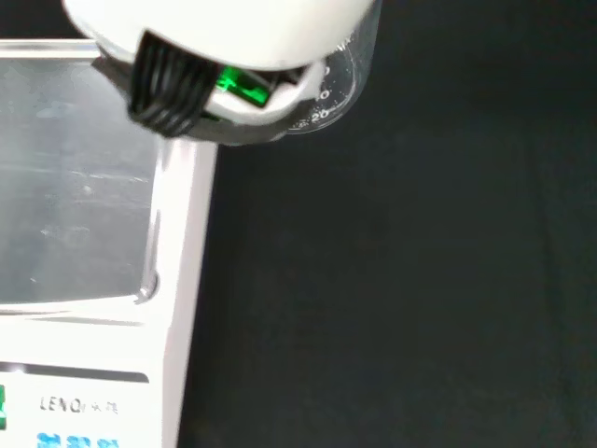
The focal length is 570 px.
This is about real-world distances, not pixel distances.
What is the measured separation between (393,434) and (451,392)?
42 mm

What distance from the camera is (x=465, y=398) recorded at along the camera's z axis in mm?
333

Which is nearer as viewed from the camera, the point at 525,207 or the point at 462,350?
the point at 462,350

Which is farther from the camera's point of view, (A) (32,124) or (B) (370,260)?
(B) (370,260)

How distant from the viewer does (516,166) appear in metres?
0.385

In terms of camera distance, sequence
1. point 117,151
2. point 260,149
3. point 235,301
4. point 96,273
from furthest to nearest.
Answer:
point 260,149 > point 235,301 > point 117,151 > point 96,273

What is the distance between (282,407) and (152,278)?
0.111 metres

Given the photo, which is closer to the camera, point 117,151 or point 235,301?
point 117,151

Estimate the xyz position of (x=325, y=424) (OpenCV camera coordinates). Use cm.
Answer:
(1.4, 11.5, 32.9)

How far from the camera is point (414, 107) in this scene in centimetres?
40.2

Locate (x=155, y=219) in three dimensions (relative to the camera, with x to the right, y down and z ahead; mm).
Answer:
(-77, -3, 300)

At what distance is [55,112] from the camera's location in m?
0.329

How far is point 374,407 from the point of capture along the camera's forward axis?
0.331 metres

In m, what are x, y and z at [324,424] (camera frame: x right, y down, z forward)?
(0.013, 0.115, 0.329)

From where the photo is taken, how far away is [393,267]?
0.361m

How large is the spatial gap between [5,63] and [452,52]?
298 millimetres

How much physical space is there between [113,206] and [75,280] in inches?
1.70

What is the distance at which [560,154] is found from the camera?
15.24 inches

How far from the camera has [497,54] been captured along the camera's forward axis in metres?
0.417

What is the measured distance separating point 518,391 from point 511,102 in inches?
7.74

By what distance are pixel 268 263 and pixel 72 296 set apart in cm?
12.1

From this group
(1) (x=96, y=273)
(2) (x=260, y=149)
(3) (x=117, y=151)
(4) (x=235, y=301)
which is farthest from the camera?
(2) (x=260, y=149)

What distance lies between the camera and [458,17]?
0.429m
